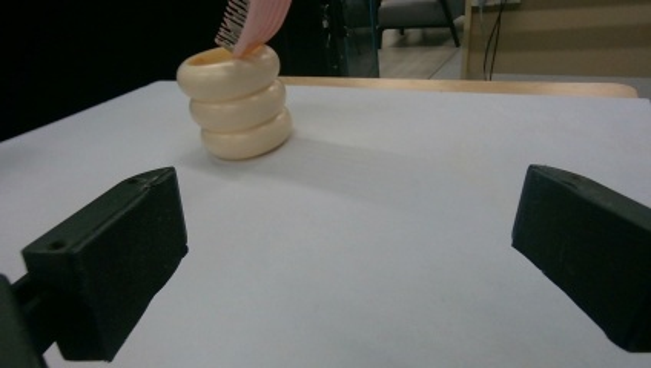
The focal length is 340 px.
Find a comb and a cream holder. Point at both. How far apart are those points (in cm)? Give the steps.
Comb: at (254, 17), depth ≈ 27.1 cm
Cream holder: at (234, 88), depth ≈ 30.8 cm
Gap across the image ≈ 5.4 cm
Depth gap = 30.8 − 27.1 = 3.7 cm
Distance = √(gap across the image² + depth gap²) = √(5.4² + 3.7²) = 6.5 cm
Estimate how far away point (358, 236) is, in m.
0.231
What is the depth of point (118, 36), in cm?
118.9
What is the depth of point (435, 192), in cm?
25.7
